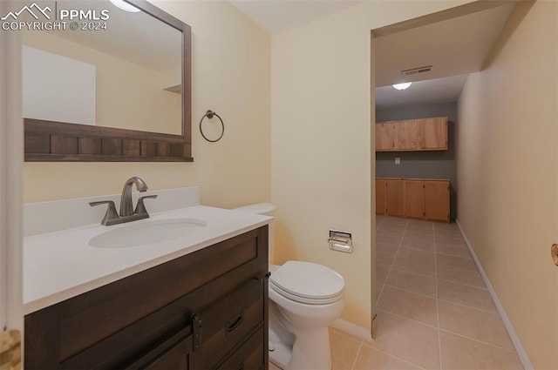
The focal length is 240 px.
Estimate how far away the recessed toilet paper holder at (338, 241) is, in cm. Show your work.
Edge pixels: (327, 241), (352, 241)
True size ≈ 17.3 cm
Apparent size = 352 − 327 = 25 px
Distance = focal length × true size / apparent size = 240 × 17.3 / 25 = 166.1 cm
